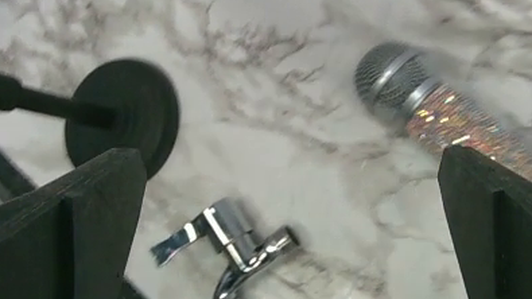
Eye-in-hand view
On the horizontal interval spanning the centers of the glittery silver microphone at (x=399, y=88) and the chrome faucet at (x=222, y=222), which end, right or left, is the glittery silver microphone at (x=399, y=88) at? right
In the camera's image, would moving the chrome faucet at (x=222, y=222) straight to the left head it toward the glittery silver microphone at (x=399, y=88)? no
